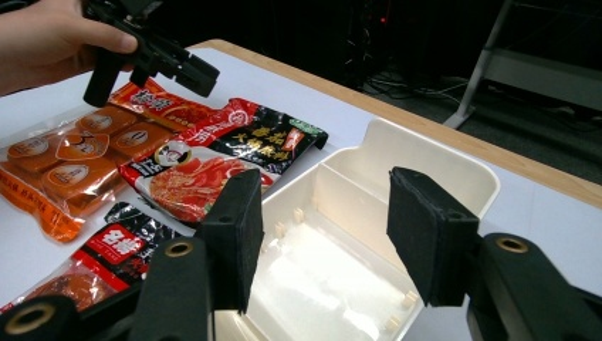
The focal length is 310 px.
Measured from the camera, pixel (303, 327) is 234 mm away.
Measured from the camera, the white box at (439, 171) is 269 mm away.
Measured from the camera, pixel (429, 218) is 75 mm away.
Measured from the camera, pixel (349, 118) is 456 mm away.
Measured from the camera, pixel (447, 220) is 70 mm away.
